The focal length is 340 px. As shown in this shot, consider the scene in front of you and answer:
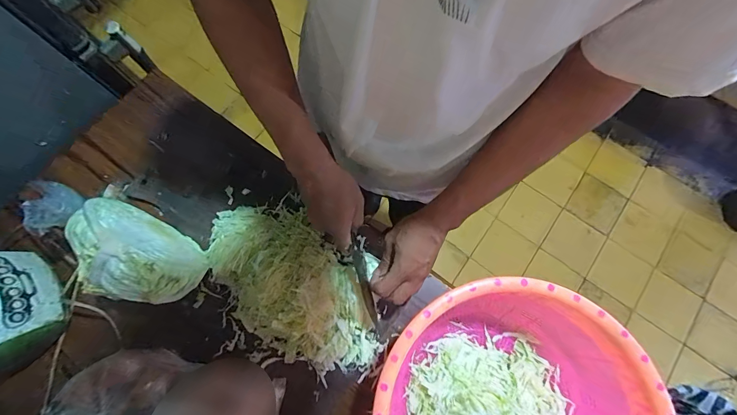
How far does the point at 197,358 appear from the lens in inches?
19.76

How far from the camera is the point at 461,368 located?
19.39 inches

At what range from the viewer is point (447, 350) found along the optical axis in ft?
1.673

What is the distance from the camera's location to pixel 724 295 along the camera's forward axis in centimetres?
127.7

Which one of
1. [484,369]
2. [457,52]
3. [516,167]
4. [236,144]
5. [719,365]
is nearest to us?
[457,52]

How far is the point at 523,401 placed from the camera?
468mm

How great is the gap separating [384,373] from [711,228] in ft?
5.171

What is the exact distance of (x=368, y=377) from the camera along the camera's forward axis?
513 mm

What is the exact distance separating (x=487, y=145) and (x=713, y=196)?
1.519 m

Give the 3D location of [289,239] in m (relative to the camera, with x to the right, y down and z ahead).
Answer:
(-0.122, 0.050, 0.519)

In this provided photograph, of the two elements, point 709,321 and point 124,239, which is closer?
point 124,239

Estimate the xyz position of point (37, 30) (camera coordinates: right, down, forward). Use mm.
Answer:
(-494, -264, 501)

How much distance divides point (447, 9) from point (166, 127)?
571mm

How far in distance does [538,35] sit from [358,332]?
433 millimetres

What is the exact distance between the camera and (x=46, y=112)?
2.077 feet

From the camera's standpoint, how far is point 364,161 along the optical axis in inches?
17.26

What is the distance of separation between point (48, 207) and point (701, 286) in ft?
6.000

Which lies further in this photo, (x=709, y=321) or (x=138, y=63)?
(x=709, y=321)

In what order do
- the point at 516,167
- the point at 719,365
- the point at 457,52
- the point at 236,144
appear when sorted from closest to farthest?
the point at 457,52 < the point at 516,167 < the point at 236,144 < the point at 719,365

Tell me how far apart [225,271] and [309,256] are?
12.8cm

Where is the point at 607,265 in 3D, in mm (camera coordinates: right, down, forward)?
(894, 216, 1256)

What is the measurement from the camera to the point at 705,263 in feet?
4.076

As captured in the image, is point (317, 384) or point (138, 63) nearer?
point (317, 384)
